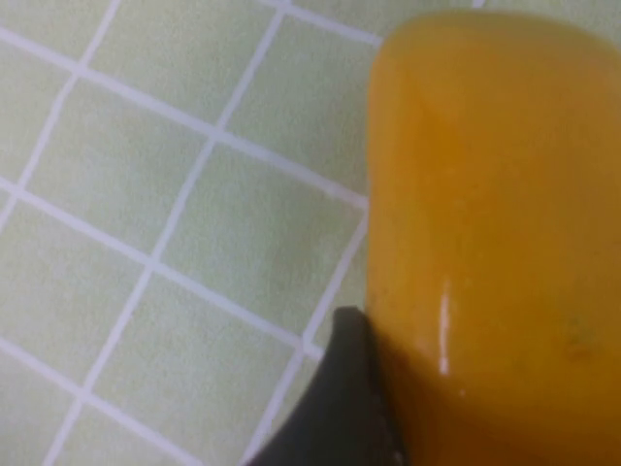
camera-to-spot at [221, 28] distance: 16.3 centimeters
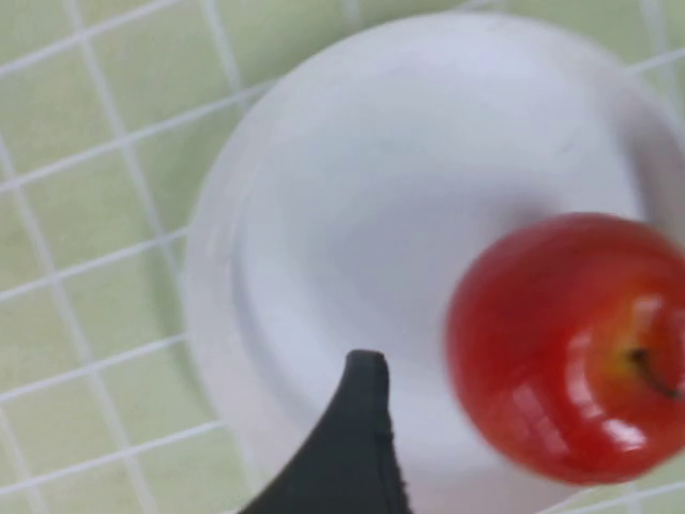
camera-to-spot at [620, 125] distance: 22.6 centimeters
